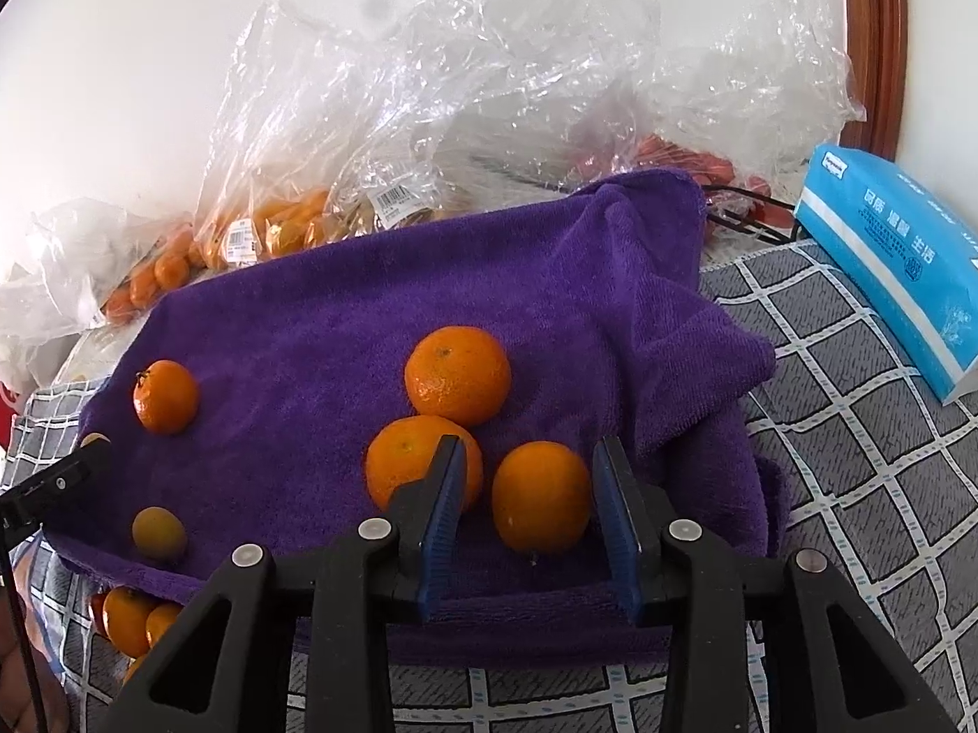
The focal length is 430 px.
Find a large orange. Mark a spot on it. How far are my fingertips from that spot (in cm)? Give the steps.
Where the fingertips would meet: pixel (533, 458), depth ~ 12.9 cm
Large orange: pixel (457, 372), depth ~ 15.4 cm
Ahead = object depth - fingertip depth = 15.4 - 12.9 = 2.5 cm
Right of the fingertips ~ -2.7 cm
Down from the fingertips ~ -2.5 cm
Distance = sqrt(ahead**2 + right**2 + down**2) = sqrt(2.5**2 + (-2.7)**2 + (-2.5)**2) = 4.4 cm
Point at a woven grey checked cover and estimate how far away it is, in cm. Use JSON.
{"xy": [845, 394], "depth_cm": 14.8}
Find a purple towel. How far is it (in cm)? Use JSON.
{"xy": [298, 347], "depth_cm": 21.9}
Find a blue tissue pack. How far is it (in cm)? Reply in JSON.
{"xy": [864, 199], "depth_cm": 16.7}
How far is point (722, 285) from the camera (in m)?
0.21
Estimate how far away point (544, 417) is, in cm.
16.6
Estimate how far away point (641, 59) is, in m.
0.19
